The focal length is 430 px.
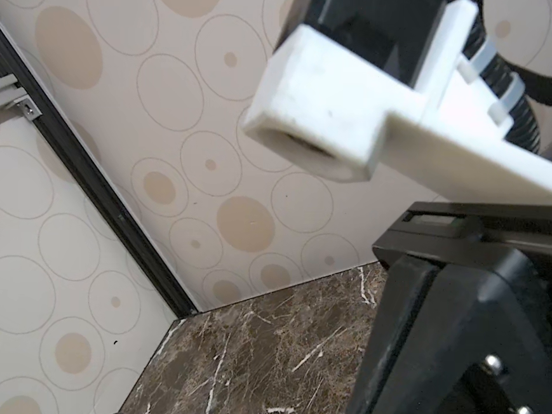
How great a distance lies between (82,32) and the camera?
67.7cm

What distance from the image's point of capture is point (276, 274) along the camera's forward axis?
0.781 meters

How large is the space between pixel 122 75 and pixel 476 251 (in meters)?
0.666

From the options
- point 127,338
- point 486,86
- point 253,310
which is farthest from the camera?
point 127,338

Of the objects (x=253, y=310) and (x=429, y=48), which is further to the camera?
(x=253, y=310)

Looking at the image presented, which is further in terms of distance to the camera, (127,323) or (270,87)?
(127,323)

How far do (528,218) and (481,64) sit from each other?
0.137ft

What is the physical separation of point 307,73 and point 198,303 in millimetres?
825

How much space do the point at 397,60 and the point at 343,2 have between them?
0.053 ft

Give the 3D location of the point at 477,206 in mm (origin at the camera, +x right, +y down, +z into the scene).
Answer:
(66, 0, 134)

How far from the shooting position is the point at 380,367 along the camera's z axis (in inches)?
4.83

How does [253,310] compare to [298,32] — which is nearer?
[298,32]

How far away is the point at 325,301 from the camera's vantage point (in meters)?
0.602

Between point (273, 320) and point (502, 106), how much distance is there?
21.53 inches

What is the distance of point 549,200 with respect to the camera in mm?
116

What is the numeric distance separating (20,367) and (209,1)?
52.2cm

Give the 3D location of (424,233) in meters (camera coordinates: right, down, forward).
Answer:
(0.052, 0.009, 0.146)

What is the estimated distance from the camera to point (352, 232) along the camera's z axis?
0.695 meters

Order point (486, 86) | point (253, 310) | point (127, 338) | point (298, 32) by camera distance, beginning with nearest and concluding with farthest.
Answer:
1. point (298, 32)
2. point (486, 86)
3. point (253, 310)
4. point (127, 338)

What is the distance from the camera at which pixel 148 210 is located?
0.796 m

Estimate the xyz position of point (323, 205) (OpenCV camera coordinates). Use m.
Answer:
(0.079, 0.000, 0.689)

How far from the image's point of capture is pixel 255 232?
751mm

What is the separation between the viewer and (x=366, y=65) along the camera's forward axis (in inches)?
3.70
